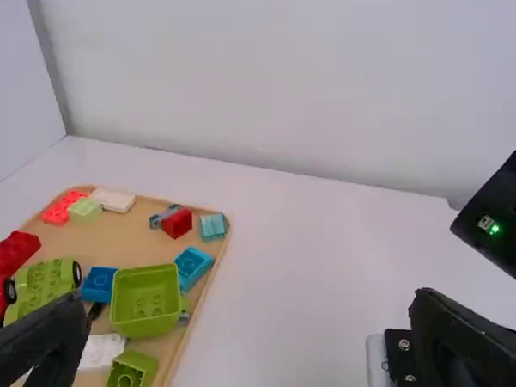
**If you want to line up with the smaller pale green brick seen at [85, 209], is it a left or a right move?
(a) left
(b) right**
(a)

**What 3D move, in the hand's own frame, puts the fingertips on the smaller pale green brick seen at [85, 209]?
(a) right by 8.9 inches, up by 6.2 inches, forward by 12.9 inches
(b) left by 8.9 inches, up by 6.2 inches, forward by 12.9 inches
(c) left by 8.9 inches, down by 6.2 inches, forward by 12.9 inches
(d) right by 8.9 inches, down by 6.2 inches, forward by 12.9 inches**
(c)

